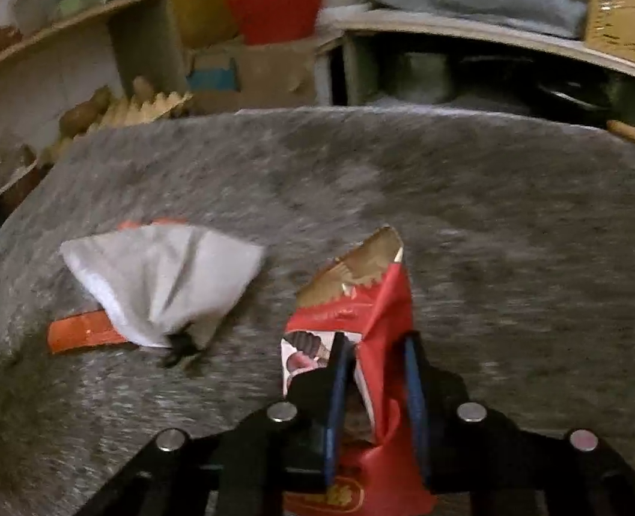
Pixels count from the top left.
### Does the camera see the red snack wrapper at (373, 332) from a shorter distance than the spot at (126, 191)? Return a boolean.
true

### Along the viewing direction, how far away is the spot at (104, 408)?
16.6 centimetres

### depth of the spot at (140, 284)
17.6 centimetres

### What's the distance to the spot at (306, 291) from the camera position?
14.6 centimetres

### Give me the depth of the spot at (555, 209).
22.0 centimetres

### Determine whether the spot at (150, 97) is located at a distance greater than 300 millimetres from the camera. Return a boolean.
true

